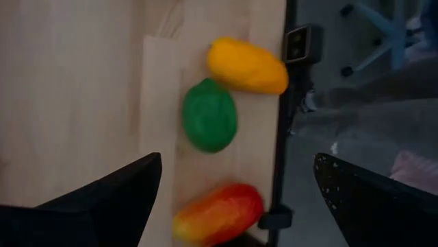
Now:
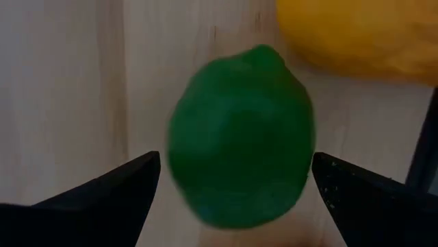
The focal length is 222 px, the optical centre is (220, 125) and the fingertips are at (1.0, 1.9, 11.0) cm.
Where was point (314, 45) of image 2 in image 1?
[224, 77]
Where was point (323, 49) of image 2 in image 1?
[227, 79]
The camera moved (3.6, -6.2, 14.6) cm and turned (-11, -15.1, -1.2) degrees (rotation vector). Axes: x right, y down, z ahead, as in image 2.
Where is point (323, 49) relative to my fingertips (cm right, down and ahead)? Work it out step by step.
Match in image 1: (227, 79)
Lens distortion: small, but the shift is too small to rely on once the turn is undone
Depth ≈ 9.6 cm
Right of the camera = (x - centre x) × depth / focal length = (323 - 220) × 9.6 / 222 = 4.5 cm
Down from the camera = (y - centre y) × depth / focal length = (49 - 125) × 9.6 / 222 = -3.3 cm
Offset = (right, down, depth) - fingertips = (4.5, -3.3, 9.6) - (1.0, 1.9, 11.0) = (3.5, -5.2, -1.4) cm
Would the fingertips close on that exact spot? no
